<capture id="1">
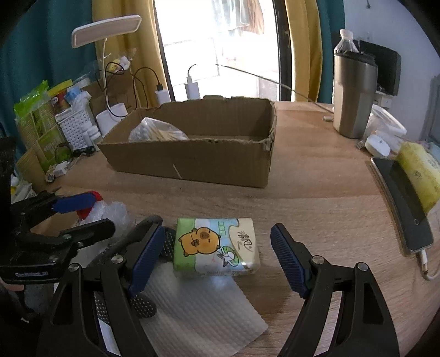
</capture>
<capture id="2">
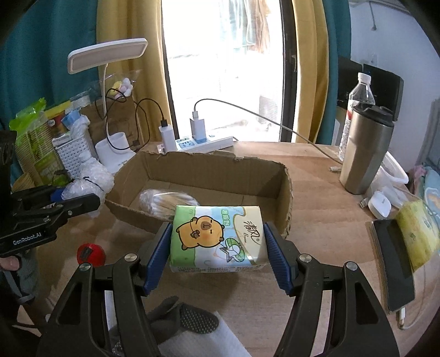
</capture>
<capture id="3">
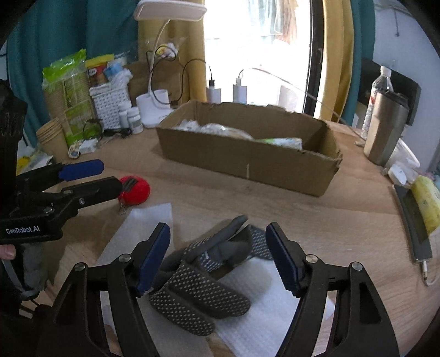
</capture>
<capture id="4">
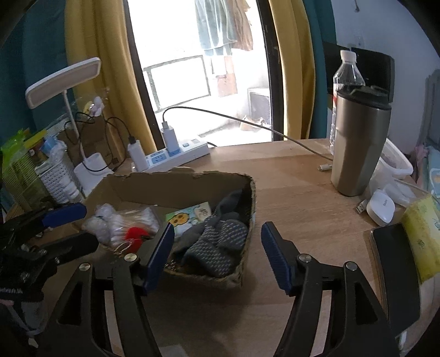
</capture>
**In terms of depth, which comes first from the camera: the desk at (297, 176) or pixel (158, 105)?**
the desk at (297, 176)

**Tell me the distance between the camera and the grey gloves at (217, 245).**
13.3 cm

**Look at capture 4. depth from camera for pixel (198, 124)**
203.8 cm

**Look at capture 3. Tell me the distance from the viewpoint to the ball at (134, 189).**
19.6 cm

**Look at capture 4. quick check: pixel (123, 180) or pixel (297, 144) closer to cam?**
pixel (123, 180)

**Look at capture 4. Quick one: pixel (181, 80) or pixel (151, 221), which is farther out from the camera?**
pixel (181, 80)

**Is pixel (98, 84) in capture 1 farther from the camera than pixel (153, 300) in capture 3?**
yep

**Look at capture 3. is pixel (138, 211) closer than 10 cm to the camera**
nope

